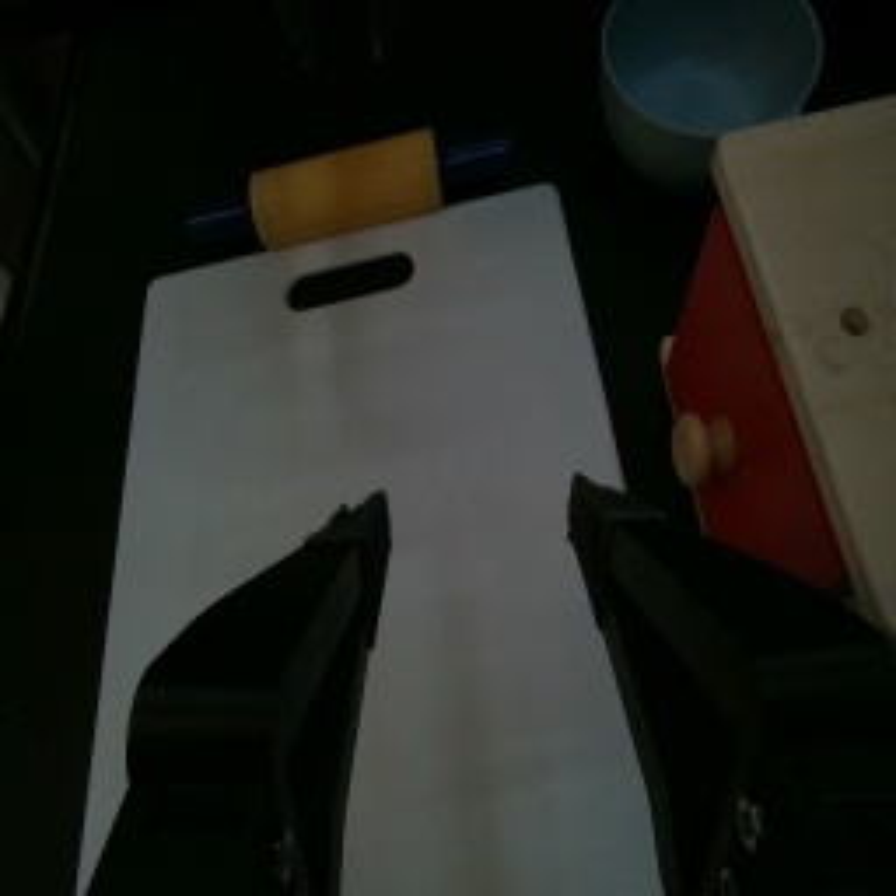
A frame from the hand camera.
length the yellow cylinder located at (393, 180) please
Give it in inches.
4.3 in
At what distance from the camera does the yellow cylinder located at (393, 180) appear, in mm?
317 mm
